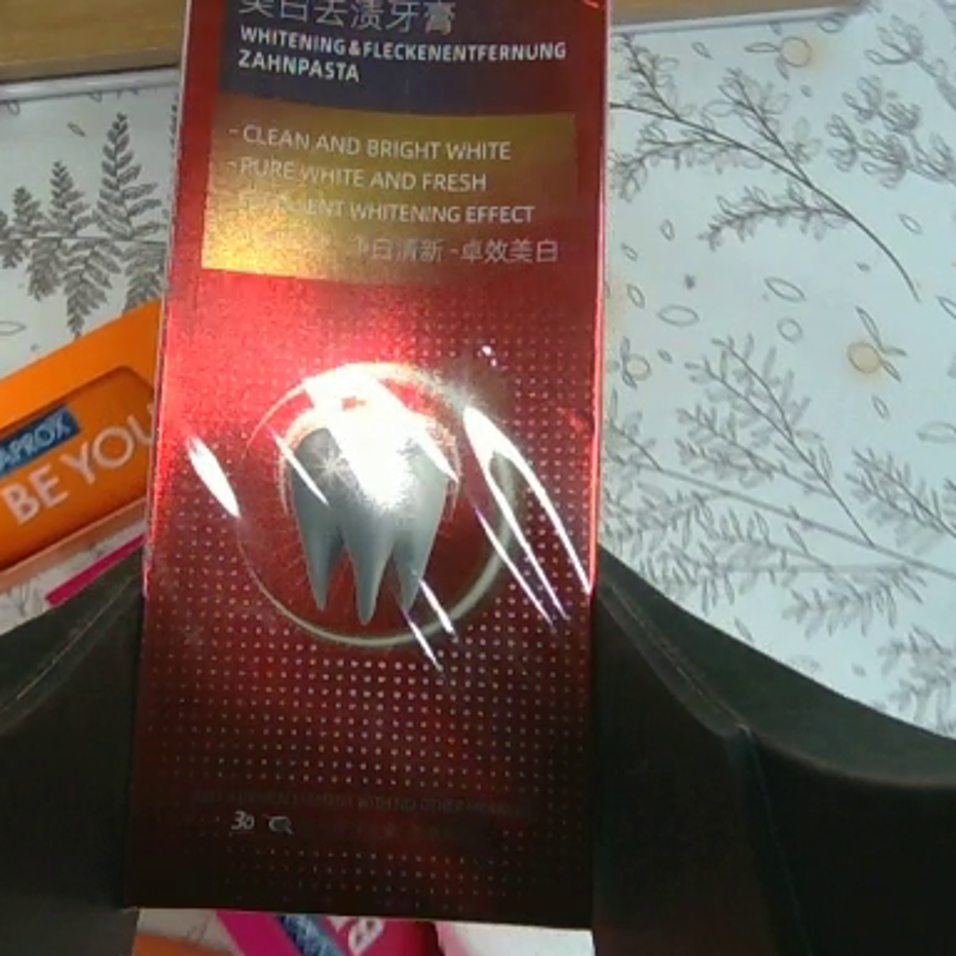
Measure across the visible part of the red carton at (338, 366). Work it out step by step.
Actual span: about 5.3 cm
Endpoints: (165, 363), (599, 372)
Span in the image = sqrt((599 - 165)^2 + (372 - 363)^2) = 434 px
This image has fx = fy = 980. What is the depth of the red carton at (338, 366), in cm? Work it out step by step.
Depth = focal length * actual span / span in the image = 980 * 5.3 / 434 = 12.0 cm
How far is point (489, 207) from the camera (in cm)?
12.2
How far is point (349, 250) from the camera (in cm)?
12.1
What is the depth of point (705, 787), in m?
0.077
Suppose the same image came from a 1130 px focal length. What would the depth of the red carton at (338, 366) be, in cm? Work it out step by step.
Depth = focal length * actual span / span in the image = 1130 * 5.3 / 434 = 13.8 cm
